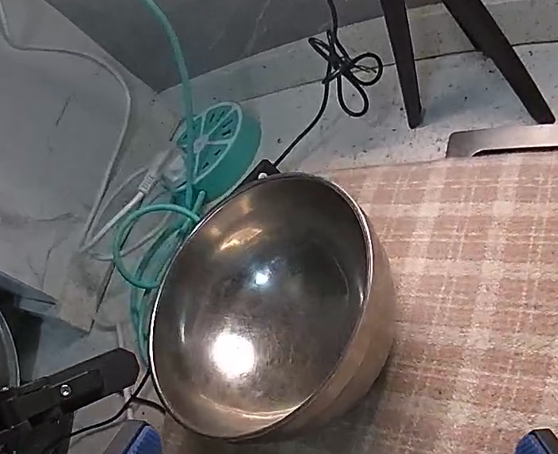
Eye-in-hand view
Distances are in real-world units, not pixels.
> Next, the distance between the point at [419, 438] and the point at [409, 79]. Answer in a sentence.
The vector from the point at [419, 438] to the point at [409, 79] has a length of 0.248m.
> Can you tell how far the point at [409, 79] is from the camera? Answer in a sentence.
The distance from the camera to the point at [409, 79] is 0.340m.
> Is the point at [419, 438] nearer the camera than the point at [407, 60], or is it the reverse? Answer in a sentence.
Comparing the point at [419, 438] and the point at [407, 60], the smaller distance from the camera belongs to the point at [419, 438].
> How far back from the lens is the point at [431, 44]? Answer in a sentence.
The camera sees the point at [431, 44] at a depth of 0.394m.
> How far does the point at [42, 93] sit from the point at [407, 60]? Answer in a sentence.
In the real scene, the point at [407, 60] and the point at [42, 93] are separated by 0.403m, point to point.
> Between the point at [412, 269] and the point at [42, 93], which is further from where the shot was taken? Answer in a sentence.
From the camera's viewpoint, the farther of the point at [42, 93] and the point at [412, 269] is the point at [42, 93].
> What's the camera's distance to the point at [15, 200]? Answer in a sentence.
The photo places the point at [15, 200] at a depth of 0.478m.
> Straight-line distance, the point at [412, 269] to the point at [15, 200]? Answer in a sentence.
The Euclidean distance from the point at [412, 269] to the point at [15, 200] measures 0.422m.
